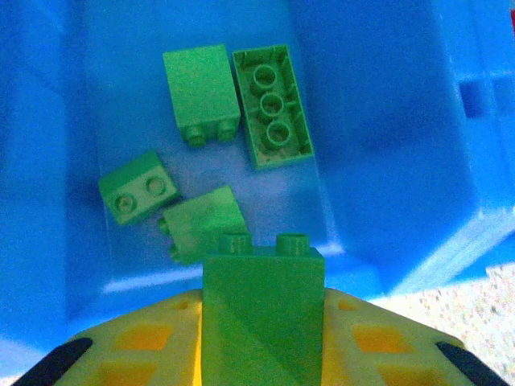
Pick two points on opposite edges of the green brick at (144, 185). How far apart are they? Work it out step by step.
Real span ≈ 3.1 cm
Edge pixels: (107, 206), (167, 173)
Span in pixels = √((167 - 107)² + (206 - 173)²) = 68 px
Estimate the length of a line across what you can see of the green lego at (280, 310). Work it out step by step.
Real span ≈ 3.0 cm
Edge pixels: (203, 309), (323, 311)
Span in pixels = √((323 - 203)² + (311 - 309)²) = 120 px
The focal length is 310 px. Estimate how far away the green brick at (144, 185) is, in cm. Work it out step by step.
Distance from the camera = focal length · real span / span in pixels = 310 · 3.1 / 68 = 14.1 cm
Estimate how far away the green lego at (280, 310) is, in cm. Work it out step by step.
Distance from the camera = focal length · real span / span in pixels = 310 · 3.0 / 120 = 7.8 cm
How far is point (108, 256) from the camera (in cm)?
16.7
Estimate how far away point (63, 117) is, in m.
0.142
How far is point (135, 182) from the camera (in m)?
0.146
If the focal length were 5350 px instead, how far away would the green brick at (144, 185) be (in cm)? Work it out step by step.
Distance from the camera = focal length · real span / span in pixels = 5350 · 3.1 / 68 = 243.9 cm
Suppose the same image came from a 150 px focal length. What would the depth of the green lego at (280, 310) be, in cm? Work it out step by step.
Distance from the camera = focal length · real span / span in pixels = 150 · 3.0 / 120 = 3.8 cm
